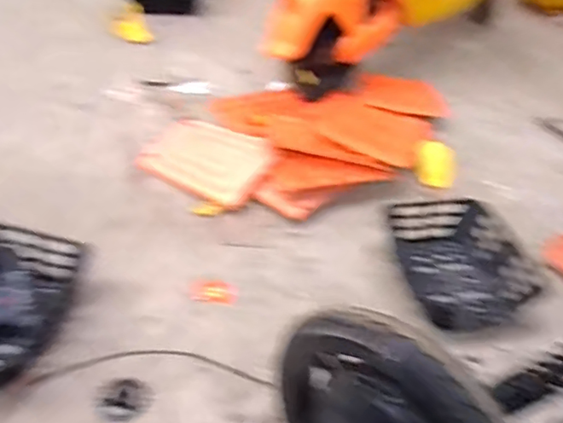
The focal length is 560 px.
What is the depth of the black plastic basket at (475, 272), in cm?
125.2
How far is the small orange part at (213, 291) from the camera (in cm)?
120.5
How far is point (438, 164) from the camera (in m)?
1.60
